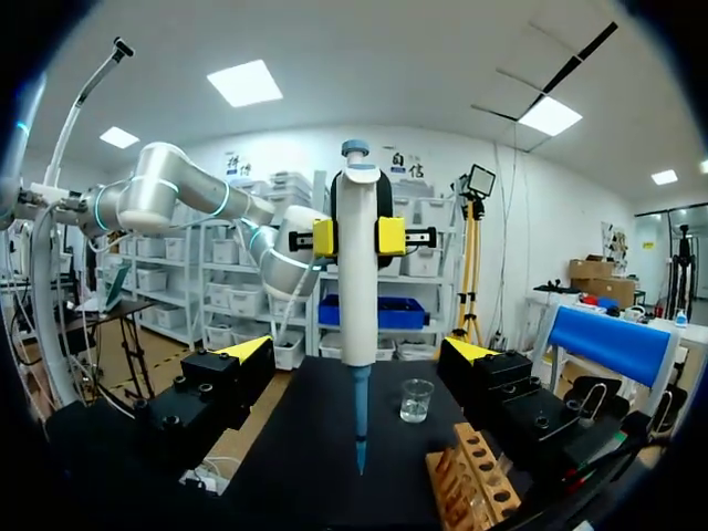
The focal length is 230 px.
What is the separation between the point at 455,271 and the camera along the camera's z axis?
5.879 ft

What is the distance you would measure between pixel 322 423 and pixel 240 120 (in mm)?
2958

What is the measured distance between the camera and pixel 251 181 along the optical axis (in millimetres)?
1895

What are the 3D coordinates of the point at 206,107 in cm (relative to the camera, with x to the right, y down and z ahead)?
(-168.3, -166.5, 175.6)

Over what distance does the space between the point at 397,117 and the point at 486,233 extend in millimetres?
1620

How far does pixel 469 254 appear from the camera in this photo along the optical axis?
5.507 feet

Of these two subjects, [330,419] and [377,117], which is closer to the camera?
[330,419]

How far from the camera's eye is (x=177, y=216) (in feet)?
6.625

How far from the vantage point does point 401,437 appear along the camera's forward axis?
0.349m

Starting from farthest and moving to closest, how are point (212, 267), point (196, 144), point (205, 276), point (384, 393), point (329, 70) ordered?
point (196, 144)
point (205, 276)
point (212, 267)
point (329, 70)
point (384, 393)

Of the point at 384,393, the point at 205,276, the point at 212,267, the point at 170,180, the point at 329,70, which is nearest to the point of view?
the point at 170,180

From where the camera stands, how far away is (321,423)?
0.387 metres

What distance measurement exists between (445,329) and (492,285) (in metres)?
0.960

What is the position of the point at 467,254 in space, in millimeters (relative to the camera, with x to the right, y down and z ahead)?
(848, -30, 1688)

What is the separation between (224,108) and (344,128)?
4.705 feet

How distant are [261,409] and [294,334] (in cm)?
84.0

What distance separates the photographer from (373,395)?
20.25 inches

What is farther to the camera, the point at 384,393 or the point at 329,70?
the point at 329,70

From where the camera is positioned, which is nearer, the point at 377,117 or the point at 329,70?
the point at 329,70

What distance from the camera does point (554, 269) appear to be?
2.313 metres

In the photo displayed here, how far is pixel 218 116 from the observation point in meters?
1.980

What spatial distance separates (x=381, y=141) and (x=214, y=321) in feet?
8.747

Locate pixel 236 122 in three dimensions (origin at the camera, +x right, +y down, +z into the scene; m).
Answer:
(-1.476, -1.643, 2.174)
